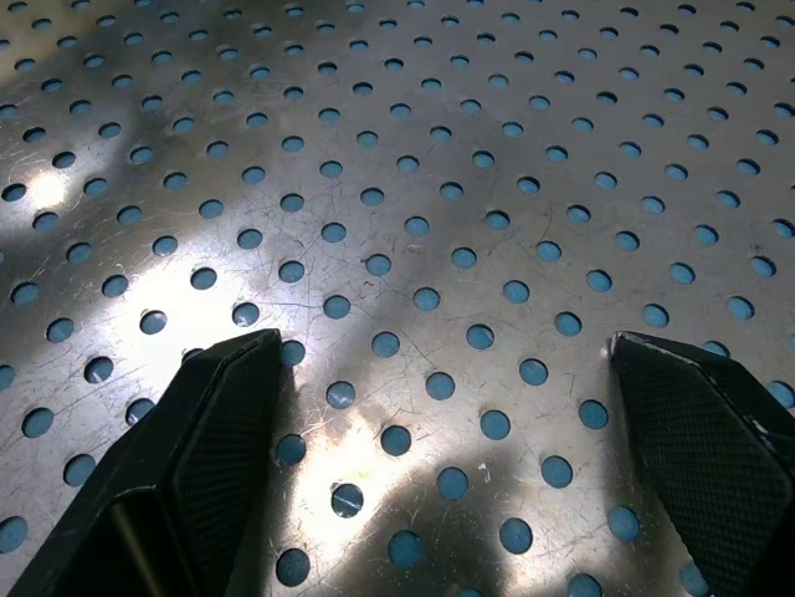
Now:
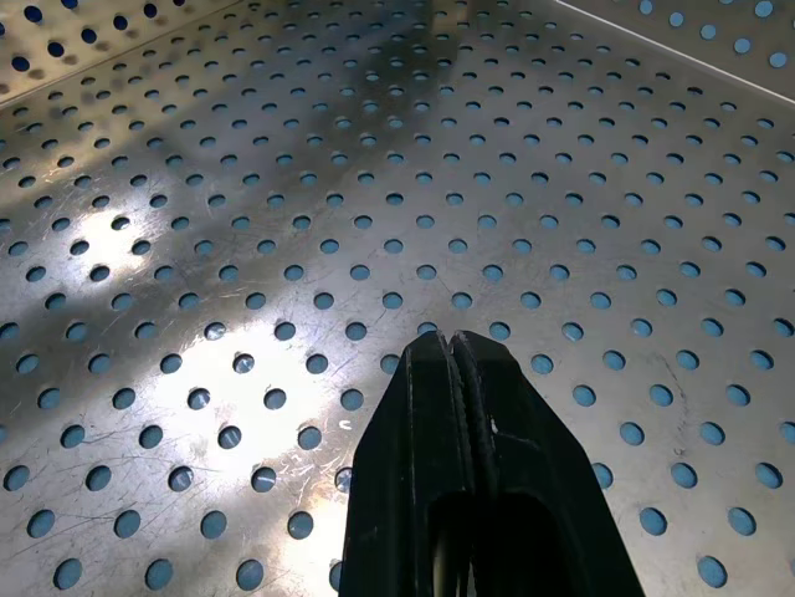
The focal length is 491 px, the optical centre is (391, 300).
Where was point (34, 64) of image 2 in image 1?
out of view
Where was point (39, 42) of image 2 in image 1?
out of view
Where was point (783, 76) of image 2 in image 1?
out of view
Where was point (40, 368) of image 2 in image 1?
out of view
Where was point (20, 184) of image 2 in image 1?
out of view
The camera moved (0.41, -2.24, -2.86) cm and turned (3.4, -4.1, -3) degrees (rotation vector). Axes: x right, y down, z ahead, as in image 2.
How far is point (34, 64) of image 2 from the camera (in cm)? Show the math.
Match in image 1: out of view, so can't triangulate
Depth ≈ 21.2 cm
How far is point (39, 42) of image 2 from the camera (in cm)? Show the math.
Match in image 1: out of view, so can't triangulate
Depth ≈ 20.9 cm
